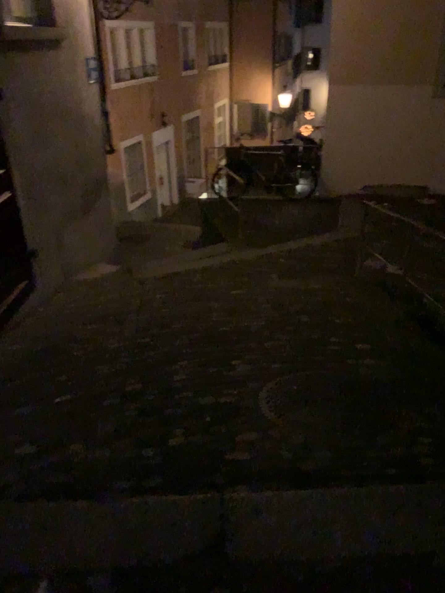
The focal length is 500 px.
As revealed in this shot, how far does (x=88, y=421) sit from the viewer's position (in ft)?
8.27

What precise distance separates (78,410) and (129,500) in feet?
3.01

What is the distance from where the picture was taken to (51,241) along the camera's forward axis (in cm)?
479

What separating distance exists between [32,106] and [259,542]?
416 centimetres

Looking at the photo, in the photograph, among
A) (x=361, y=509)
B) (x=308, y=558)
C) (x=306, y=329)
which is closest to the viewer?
(x=308, y=558)

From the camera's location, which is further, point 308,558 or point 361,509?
point 361,509

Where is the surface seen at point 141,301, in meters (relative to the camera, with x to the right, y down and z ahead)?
(-0.74, 0.10, 4.56)

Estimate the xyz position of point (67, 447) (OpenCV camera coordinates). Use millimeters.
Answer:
(-711, 724, 2287)

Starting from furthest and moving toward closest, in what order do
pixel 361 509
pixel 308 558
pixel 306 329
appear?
1. pixel 306 329
2. pixel 361 509
3. pixel 308 558

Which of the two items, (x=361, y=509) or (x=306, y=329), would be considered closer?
(x=361, y=509)

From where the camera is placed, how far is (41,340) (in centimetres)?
362

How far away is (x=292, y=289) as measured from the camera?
4.67 metres

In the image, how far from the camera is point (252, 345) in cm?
343

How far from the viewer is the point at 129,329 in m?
3.86

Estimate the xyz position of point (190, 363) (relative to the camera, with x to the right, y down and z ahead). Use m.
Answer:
(-0.20, 0.47, 3.19)

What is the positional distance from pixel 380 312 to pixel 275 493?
2.44 m

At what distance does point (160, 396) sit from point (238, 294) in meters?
2.01

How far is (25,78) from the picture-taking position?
168 inches

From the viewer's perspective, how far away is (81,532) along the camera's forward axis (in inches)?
66.4

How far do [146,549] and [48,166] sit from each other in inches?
159

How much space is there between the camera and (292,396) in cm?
270

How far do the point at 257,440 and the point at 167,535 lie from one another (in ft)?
2.36
